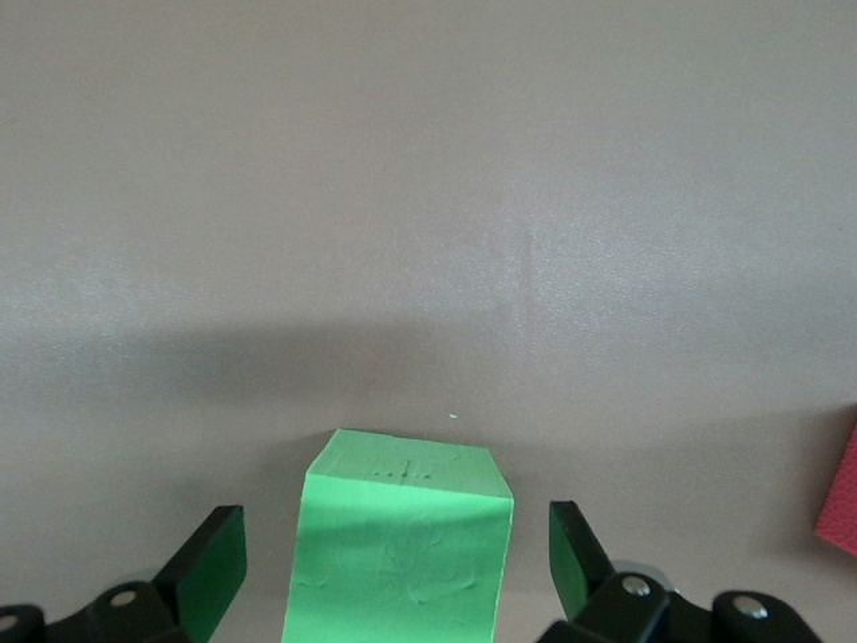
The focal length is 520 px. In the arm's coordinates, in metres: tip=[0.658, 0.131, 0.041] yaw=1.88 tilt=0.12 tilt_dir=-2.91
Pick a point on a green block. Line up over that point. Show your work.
Green block: pixel (406, 519)
Going straight down, the gripper lands at: (397, 512)
Error right in the picture ~ 0.003 m
Error up in the picture ~ 0.004 m
Picture right, in the arm's axes = (cos(yaw), sin(yaw)) = (cos(1.88), sin(1.88)) = (-0.304, 0.953)
Picture up, in the arm's axes = (-sin(yaw), cos(yaw)) = (-0.953, -0.304)
Move = error right * picture right + error up * picture up = 0.003 * (-0.304, 0.953) + 0.004 * (-0.953, -0.304) = (-0.005, 0.002) m
Target = tip + move = (0.658, 0.131) + (-0.005, 0.002) = (0.653, 0.133) m
Length of the move = sqrt((-0.005)**2 + 0.002**2) = 0.005 m
Lined up before the move (within 0.02 m)? 0.005 < 0.02, so yes
